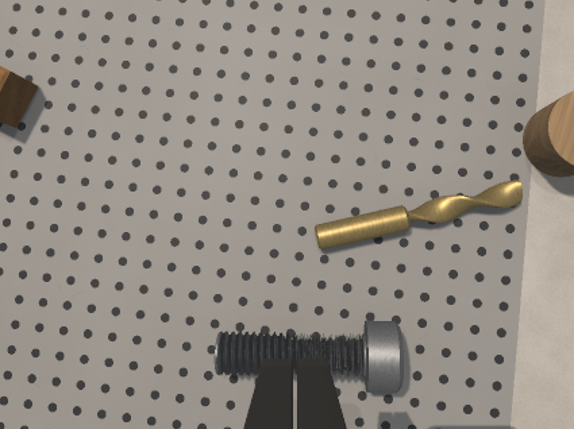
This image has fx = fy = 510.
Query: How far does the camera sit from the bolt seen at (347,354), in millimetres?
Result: Roughly 228 millimetres.
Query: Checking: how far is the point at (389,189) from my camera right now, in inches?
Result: It's about 9.9 inches away.
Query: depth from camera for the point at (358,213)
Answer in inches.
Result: 9.9 inches from the camera.
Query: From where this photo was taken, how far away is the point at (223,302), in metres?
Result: Somewhere near 0.255 metres.
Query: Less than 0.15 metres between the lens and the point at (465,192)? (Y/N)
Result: N
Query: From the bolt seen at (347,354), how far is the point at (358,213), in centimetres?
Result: About 6.7 centimetres, straight-line.
